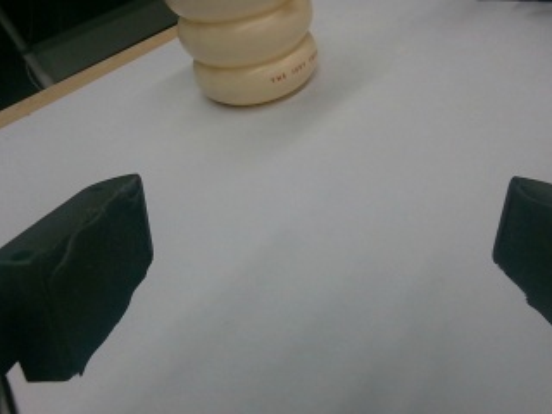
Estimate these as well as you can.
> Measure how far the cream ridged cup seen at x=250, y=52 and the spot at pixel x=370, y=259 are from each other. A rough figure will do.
Roughly 167 millimetres in a straight line.
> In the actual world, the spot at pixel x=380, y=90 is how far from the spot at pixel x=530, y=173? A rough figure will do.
approx 124 millimetres
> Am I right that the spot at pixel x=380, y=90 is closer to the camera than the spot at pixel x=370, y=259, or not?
No.
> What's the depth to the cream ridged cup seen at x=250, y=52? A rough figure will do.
Maybe 259 millimetres.
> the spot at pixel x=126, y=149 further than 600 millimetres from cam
No.
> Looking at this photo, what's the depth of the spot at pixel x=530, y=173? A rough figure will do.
Depth: 194 millimetres.
